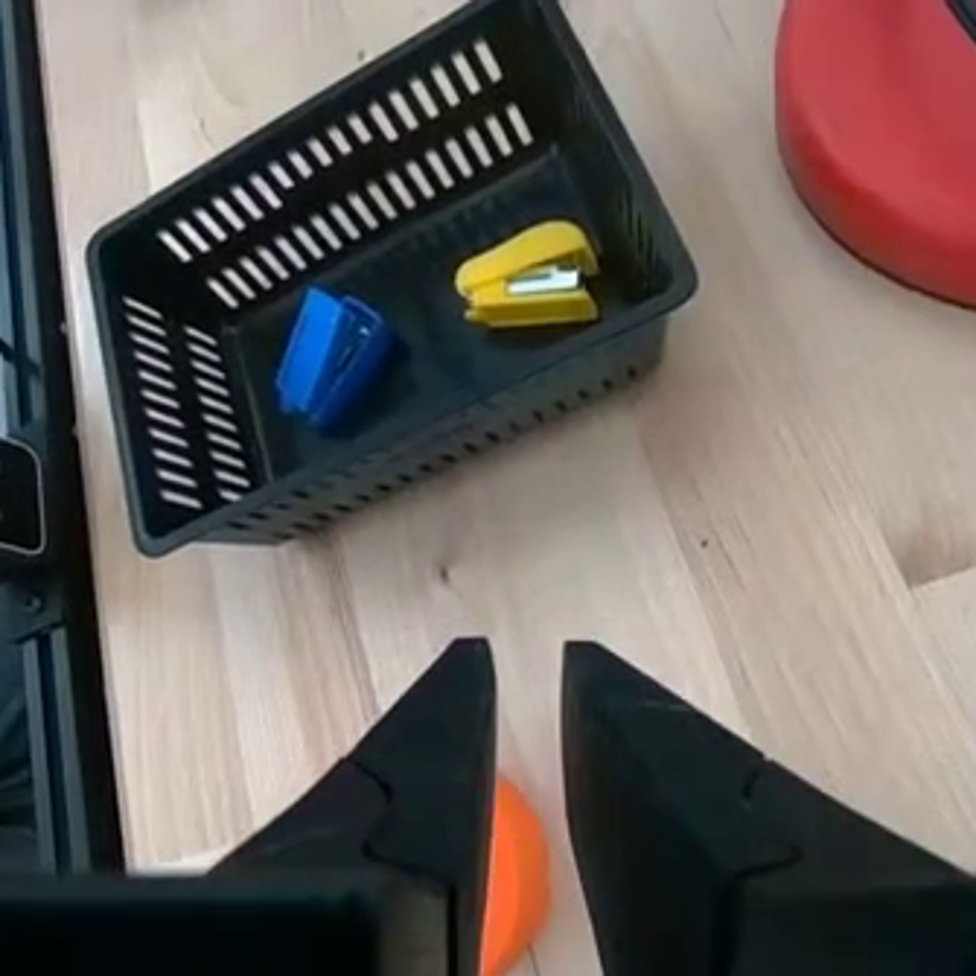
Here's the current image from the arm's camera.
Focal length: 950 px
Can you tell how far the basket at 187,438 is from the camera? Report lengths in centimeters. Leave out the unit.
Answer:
28.1
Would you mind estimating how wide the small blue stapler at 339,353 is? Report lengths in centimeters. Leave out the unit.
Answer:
2.8
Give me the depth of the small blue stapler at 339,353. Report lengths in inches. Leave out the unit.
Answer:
11.2
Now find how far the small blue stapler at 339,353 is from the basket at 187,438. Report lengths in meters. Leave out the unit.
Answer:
0.052
